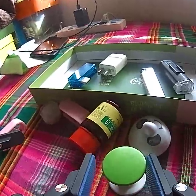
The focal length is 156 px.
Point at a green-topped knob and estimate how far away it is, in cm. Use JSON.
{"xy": [124, 167], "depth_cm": 10.8}
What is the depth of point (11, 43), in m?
0.48
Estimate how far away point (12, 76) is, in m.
0.35
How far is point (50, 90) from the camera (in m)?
0.19
